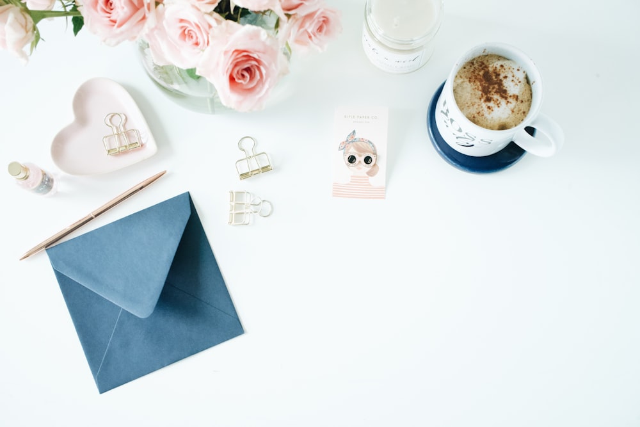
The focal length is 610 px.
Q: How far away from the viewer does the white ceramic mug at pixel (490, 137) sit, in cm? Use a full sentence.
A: Seen from the camera, the white ceramic mug at pixel (490, 137) lies at a depth of 46.2 cm.
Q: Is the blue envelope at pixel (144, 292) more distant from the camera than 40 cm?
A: Yep
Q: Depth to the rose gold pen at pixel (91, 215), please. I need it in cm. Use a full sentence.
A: Relative to the camera, the rose gold pen at pixel (91, 215) sits at a depth of 53.3 cm.
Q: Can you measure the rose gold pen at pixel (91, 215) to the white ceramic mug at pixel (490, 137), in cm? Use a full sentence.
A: The Euclidean distance from the rose gold pen at pixel (91, 215) to the white ceramic mug at pixel (490, 137) measures 34.2 cm.
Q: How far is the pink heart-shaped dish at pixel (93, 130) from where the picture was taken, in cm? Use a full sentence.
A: In this image, the depth of the pink heart-shaped dish at pixel (93, 130) is roughly 53.5 cm.
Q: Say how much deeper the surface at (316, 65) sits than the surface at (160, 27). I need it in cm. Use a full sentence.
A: Subtracting the depth of the surface at (160, 27) from that of the surface at (316, 65) gives 17.9 cm.
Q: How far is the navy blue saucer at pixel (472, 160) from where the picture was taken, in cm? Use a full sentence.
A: The navy blue saucer at pixel (472, 160) is at a depth of 51.7 cm.
